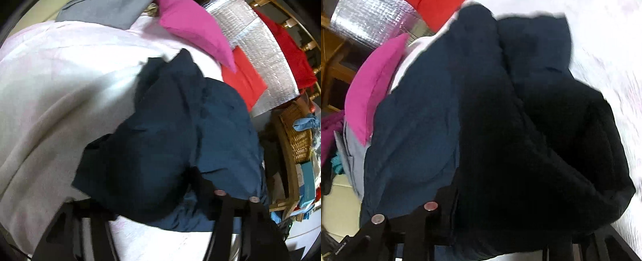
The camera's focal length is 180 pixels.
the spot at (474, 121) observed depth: 11.1 cm.
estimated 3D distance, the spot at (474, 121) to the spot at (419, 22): 95.1 cm.
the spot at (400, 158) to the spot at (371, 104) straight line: 39.3 cm.
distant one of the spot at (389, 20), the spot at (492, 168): The spot at (389, 20).
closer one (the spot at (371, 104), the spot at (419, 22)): The spot at (371, 104).
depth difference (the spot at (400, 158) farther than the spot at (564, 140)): 11.6 cm.
